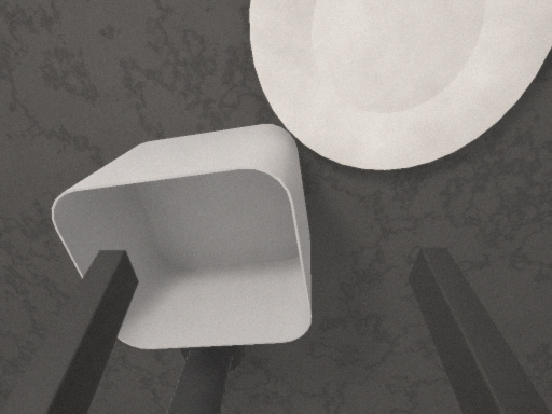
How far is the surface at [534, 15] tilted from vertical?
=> 78°.
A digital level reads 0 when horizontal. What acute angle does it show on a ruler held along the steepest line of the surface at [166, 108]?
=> 0°.
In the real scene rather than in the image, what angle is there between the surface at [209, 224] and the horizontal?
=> 0°.
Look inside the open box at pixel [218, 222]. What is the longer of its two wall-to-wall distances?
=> 17.7 centimeters.
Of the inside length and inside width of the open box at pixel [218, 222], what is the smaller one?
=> 15.8 centimeters.
